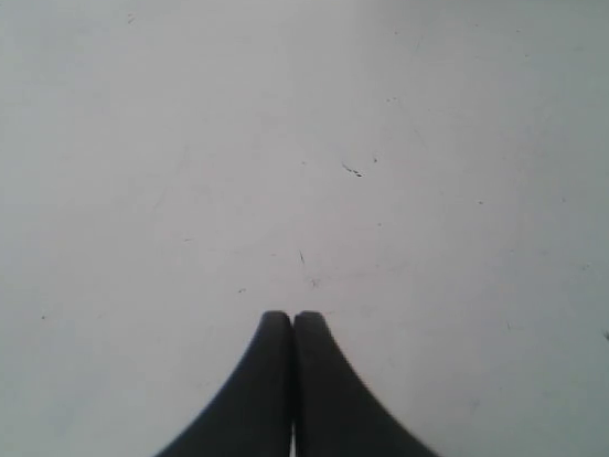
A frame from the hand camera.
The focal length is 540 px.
| lens-to-spot at pixel [415, 225] distance | 0.30 meters |
| distance camera to the spot at pixel [547, 54] | 0.40 meters |
| the spot at pixel [209, 33] distance from lens | 0.43 meters |
| the spot at pixel [384, 40] observed depth | 0.42 meters |
| excess range of the spot at pixel [119, 36] relative to the spot at pixel [366, 176] | 0.10 meters |
| the spot at pixel [62, 275] camera depth | 0.29 meters |
